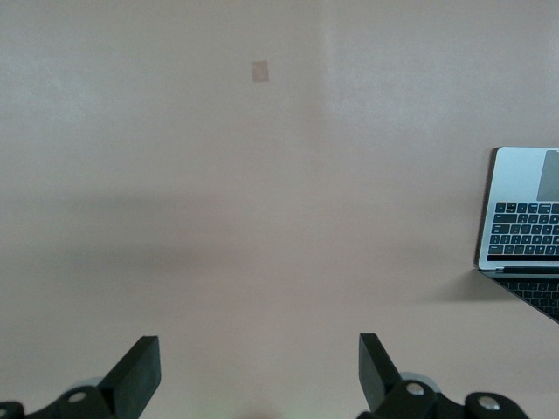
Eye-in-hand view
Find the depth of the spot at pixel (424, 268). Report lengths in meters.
The camera is 0.587 meters from the spot at pixel (424, 268).
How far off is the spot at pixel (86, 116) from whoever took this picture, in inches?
About 19.9 inches from the camera.
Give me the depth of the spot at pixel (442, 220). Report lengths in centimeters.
It's about 56.9 centimeters away.
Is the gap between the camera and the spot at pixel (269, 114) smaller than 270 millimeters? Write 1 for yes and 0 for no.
0
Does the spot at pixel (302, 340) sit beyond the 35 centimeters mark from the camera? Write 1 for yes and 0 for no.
1
